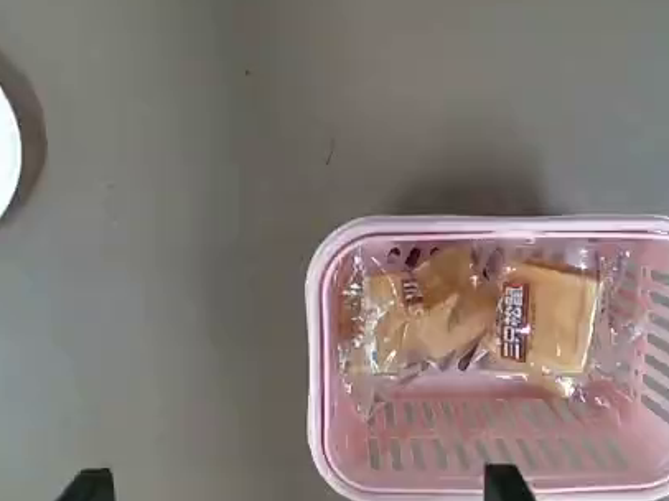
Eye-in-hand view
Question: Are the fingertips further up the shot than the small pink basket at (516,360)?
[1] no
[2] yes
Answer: 1

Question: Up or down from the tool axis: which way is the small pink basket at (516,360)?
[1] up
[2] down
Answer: 2

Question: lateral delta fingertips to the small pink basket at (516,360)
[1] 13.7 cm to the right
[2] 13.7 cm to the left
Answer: 1

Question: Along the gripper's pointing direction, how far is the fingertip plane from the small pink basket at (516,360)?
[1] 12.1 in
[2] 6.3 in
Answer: 1

